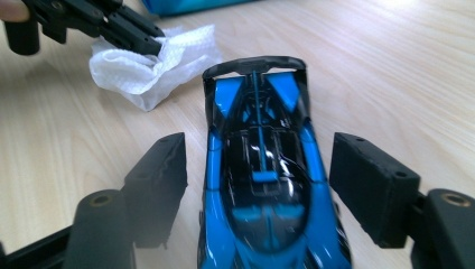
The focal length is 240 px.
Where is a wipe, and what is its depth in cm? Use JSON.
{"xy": [136, 75], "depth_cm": 17.8}
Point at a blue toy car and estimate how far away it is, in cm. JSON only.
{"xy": [269, 221], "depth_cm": 11.1}
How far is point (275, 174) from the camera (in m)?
0.11
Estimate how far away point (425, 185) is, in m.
0.14
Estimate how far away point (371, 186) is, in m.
0.07
